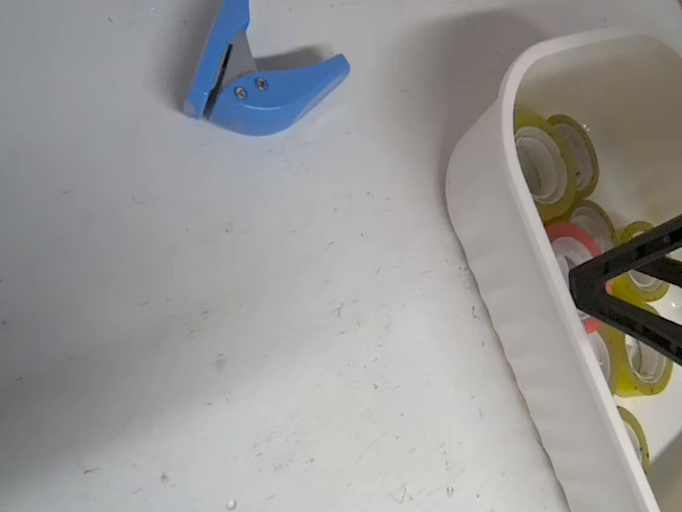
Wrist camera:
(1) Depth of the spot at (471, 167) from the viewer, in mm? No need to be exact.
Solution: 235
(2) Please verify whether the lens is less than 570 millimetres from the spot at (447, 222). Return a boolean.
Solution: True
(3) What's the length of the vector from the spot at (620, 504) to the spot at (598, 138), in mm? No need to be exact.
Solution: 205
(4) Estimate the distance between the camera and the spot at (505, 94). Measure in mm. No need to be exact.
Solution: 215
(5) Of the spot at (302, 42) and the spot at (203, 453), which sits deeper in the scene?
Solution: spot at (302, 42)
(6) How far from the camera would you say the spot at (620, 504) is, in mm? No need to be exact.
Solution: 204
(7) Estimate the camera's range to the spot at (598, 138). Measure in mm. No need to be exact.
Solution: 320
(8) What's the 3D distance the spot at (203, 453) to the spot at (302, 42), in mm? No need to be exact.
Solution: 171
